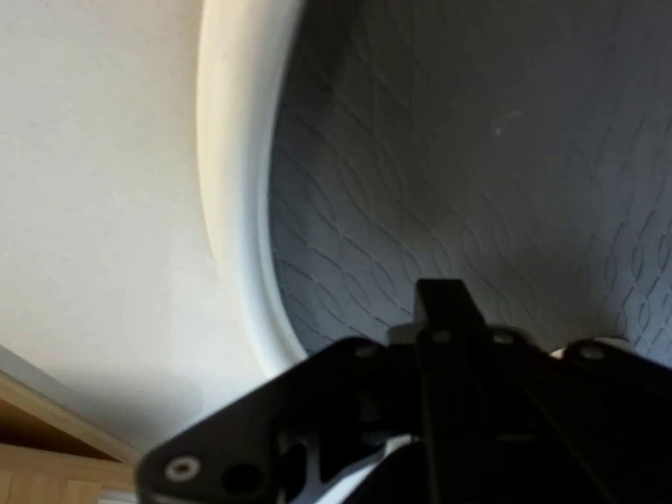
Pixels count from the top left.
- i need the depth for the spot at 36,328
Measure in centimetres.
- Approximately 20.9 centimetres.
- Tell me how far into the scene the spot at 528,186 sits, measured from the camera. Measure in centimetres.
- Approximately 17.4 centimetres.
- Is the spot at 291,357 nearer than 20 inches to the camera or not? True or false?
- True.
